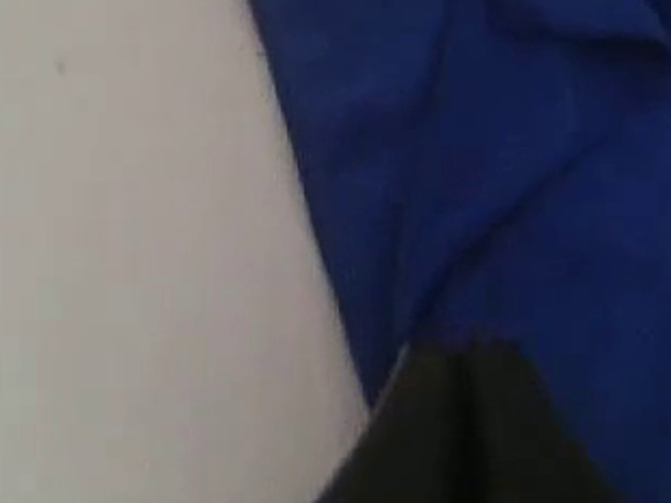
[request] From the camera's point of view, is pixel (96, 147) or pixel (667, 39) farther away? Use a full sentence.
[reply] In this photo, of pixel (667, 39) and pixel (96, 147), the more distant one is pixel (667, 39).
